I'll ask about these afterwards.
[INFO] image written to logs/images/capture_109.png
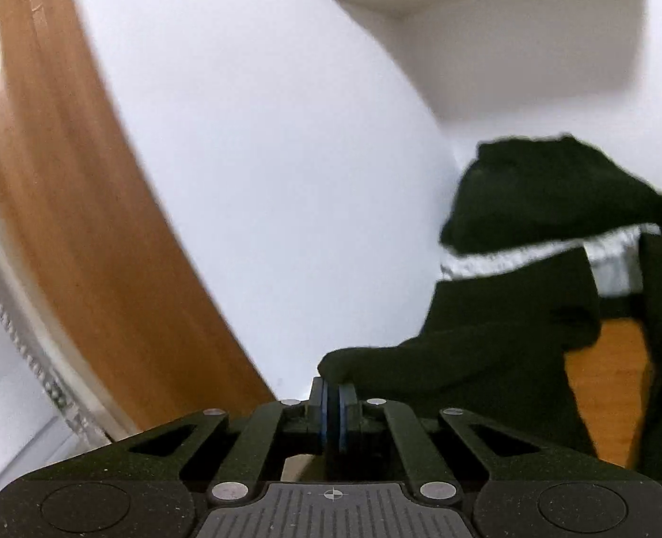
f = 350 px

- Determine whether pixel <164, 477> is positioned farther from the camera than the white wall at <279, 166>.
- No
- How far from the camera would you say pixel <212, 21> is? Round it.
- Approx. 0.23 m
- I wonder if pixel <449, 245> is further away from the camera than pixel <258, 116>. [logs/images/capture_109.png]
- Yes
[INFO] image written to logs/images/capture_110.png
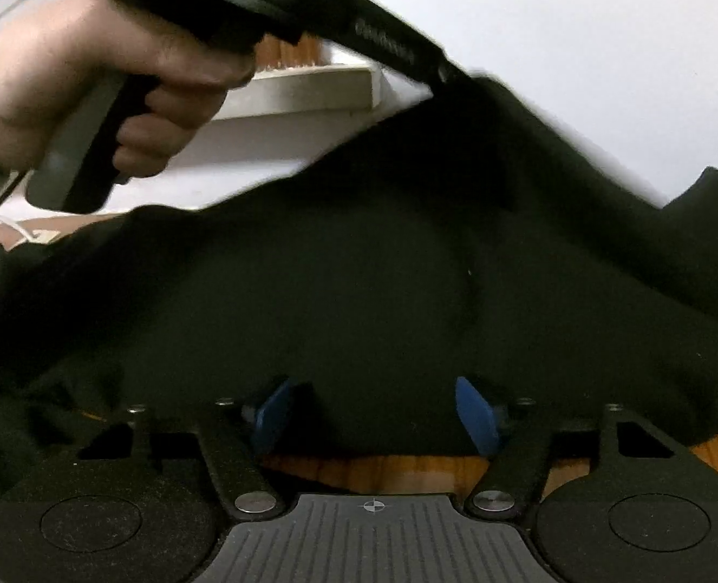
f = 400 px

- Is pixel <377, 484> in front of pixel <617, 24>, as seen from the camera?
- Yes
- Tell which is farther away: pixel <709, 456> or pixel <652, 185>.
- Pixel <652, 185>
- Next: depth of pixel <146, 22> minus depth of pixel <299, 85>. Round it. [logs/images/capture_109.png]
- Approx. -0.13 m
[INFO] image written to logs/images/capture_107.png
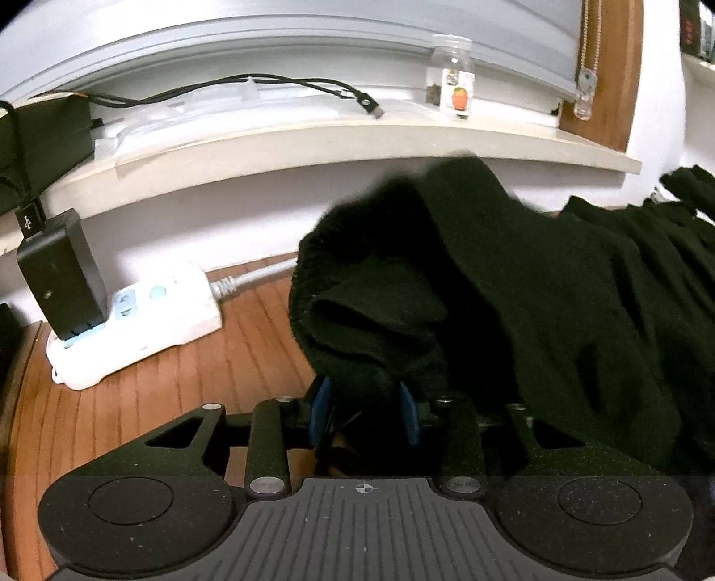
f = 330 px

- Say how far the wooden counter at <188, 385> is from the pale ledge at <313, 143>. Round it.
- Approx. 0.17 m
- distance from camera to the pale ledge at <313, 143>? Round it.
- Approx. 0.19 m
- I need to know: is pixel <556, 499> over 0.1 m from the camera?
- No
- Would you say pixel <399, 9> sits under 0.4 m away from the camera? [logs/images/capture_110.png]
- Yes
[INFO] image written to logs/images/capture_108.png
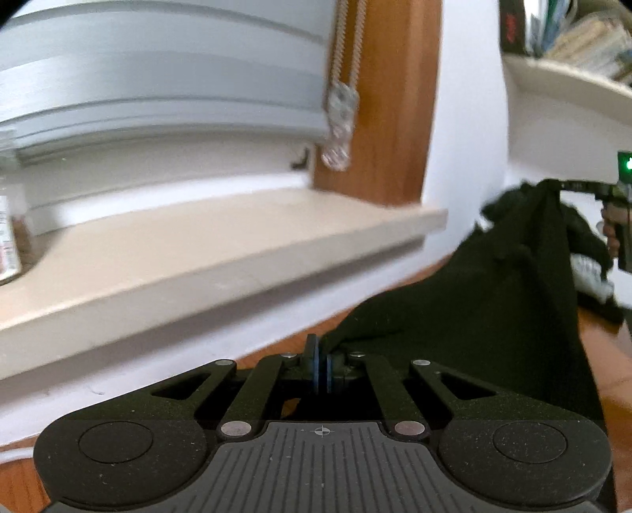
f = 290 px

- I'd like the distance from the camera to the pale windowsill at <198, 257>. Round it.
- Approx. 0.15 m
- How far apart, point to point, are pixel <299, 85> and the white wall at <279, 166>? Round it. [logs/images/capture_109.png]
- Approx. 0.10 m
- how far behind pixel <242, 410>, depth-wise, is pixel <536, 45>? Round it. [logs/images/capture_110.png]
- Approx. 0.13 m
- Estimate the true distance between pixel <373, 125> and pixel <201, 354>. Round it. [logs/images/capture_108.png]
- Approx. 0.26 m
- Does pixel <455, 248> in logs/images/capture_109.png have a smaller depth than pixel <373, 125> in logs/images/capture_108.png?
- No
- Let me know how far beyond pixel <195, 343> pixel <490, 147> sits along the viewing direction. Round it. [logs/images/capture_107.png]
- Approx. 0.07 m
